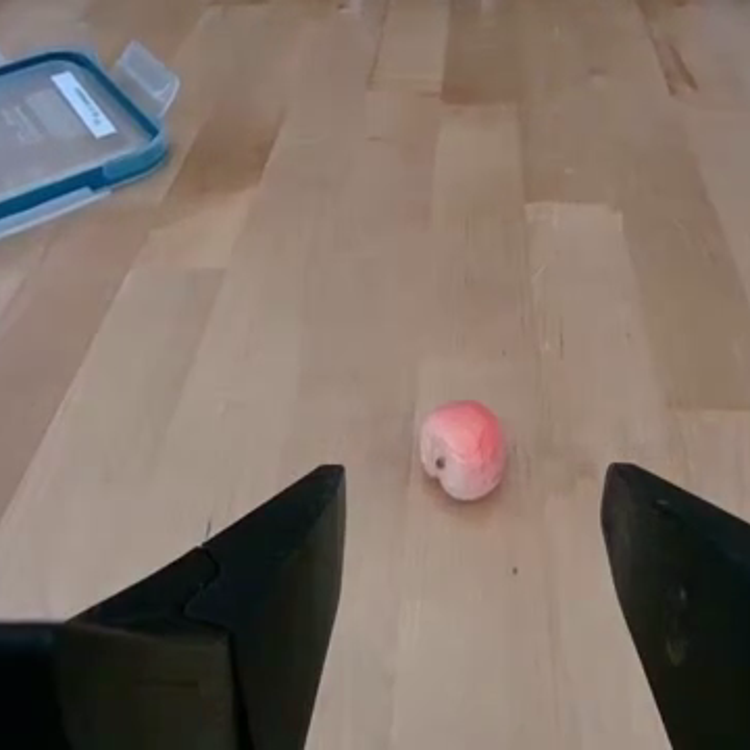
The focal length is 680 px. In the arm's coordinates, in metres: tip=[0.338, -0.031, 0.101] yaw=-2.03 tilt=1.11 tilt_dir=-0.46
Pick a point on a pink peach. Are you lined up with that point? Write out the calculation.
Pink peach: at (461, 453)
Going straight down, the gripper lands at: (442, 715)
Gap right in the image ≈ 0.008 m
Gap up in the image ≈ 0.073 m
Image right, in the arm's axes = (cos(yaw), sin(yaw)) = (cos(-2.03), sin(-2.03)) = (-0.443, -0.896)
Image up, in the arm's axes = (-sin(yaw), cos(yaw)) = (0.896, -0.443)
Move = gap right * image right + gap up * image up = 0.008 * (-0.443, -0.896) + 0.073 * (0.896, -0.443) = (0.062, -0.040) m
Target = tip + move = (0.338, -0.031) + (0.062, -0.040) = (0.400, -0.071) m
Length of the move = sqrt(0.062^2 + (-0.040)^2) = 0.074 m
Lined up (within 0.02 m)? 0.074 >= 0.02, so no
